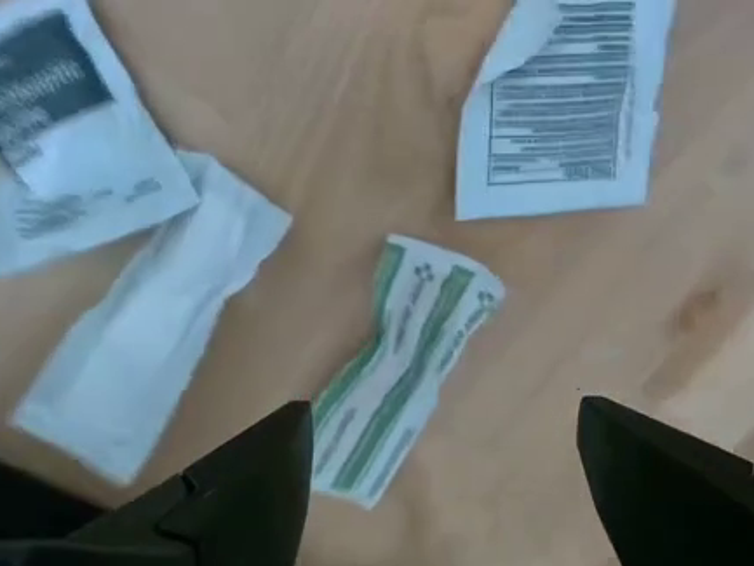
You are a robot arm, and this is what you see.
1. Suppose the green-striped packet located at (403, 370) is rotated so it points at the long white strip. Does it then point left or right in the camera's view?
left
2. To switch this shot from landscape to portrait, suppose you rotate it a quarter turn to the left, counterclockwise. Would the long white strip then sit above or below the green-striped packet located at (403, 370)?
below
